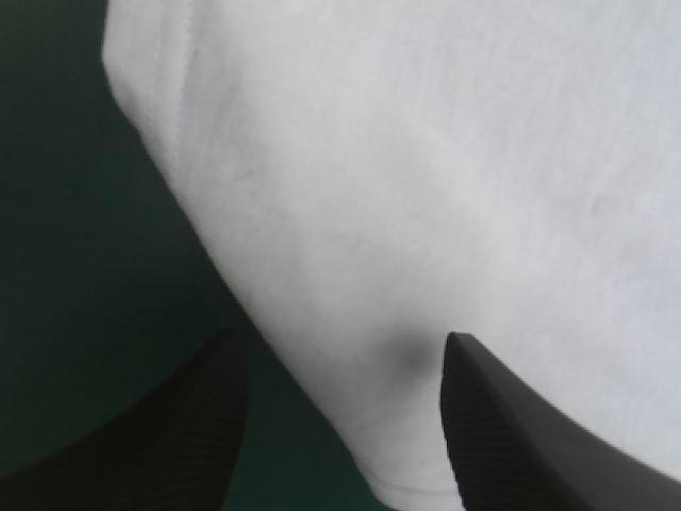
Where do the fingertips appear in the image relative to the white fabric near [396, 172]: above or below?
below
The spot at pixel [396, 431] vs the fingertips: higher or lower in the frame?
lower
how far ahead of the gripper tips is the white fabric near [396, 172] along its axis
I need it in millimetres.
22mm
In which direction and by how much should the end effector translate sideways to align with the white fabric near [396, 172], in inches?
right 0.5in
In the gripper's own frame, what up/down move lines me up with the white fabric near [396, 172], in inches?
up 1.6in
